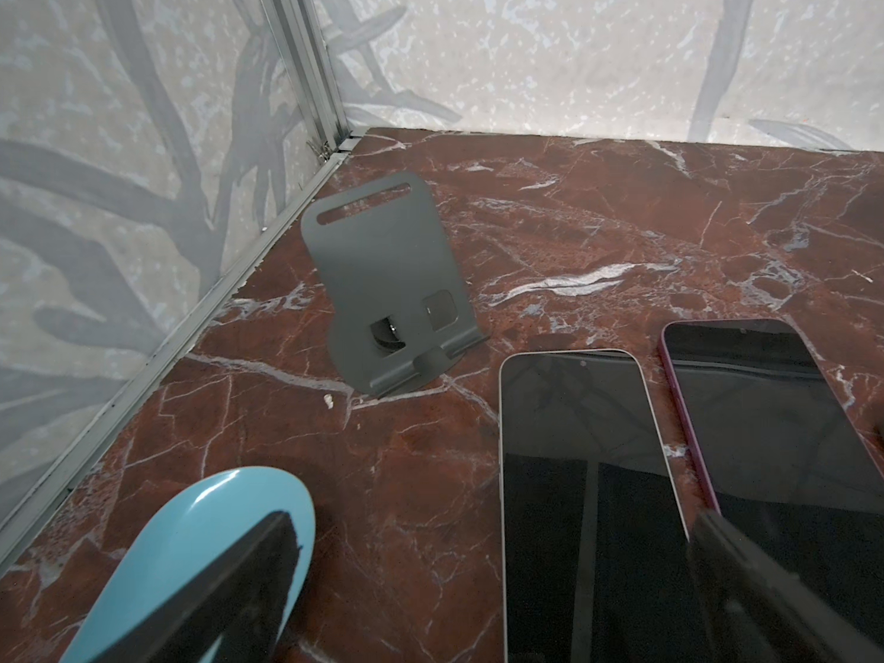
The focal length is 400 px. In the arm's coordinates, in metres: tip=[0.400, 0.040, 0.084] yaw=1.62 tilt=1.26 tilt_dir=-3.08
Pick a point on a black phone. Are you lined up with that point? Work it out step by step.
Black phone: pixel (789, 475)
Spot straight below the gripper: (501, 605)
Error right in the image ≈ 0.122 m
Error up in the image ≈ 0.040 m
Image right, in the arm's axes = (cos(yaw), sin(yaw)) = (cos(1.62), sin(1.62)) = (-0.049, 0.999)
Image up, in the arm's axes = (-sin(yaw), cos(yaw)) = (-0.999, -0.049)
Move = error right × image right + error up × image up = 0.122 × (-0.049, 0.999) + 0.040 × (-0.999, -0.049) = (-0.046, 0.120) m
New position = tip + move = (0.400, 0.040) + (-0.046, 0.120) = (0.354, 0.160) m
Length of the move = √((-0.046)² + 0.120²) = 0.129 m
Lined up (within 0.02 m)? 0.129 ≥ 0.02, so no
